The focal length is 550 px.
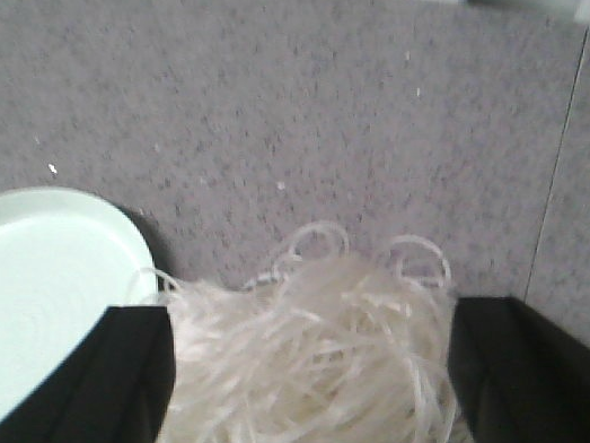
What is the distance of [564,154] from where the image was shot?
0.336 meters

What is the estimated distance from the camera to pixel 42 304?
332 mm

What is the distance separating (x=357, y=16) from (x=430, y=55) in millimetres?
69

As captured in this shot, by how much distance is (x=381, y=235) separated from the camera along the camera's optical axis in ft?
1.067

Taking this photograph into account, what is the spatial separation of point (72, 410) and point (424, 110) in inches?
12.77

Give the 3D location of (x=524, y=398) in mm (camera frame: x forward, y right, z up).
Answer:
(81, 33, -25)

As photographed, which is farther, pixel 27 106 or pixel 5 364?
pixel 27 106

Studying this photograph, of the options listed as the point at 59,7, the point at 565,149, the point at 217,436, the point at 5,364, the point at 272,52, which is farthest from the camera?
the point at 59,7

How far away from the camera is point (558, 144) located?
0.340 m

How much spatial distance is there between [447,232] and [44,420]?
273 millimetres

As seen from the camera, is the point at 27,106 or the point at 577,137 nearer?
the point at 577,137

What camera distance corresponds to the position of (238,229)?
339 mm

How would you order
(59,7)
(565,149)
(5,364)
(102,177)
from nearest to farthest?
(5,364)
(565,149)
(102,177)
(59,7)

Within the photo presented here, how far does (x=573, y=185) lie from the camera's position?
326mm

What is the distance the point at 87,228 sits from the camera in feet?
1.145

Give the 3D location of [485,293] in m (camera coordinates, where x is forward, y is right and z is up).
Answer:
(0.301, 0.102, -0.038)

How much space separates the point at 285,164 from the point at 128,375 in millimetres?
279

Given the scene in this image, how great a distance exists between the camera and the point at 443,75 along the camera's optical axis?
0.378 metres

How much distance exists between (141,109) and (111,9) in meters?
0.119

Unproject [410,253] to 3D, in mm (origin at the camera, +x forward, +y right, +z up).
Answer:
(317, 66, -18)

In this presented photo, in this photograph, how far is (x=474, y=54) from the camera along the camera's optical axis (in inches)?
15.12

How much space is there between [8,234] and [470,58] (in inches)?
12.92

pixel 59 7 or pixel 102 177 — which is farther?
pixel 59 7
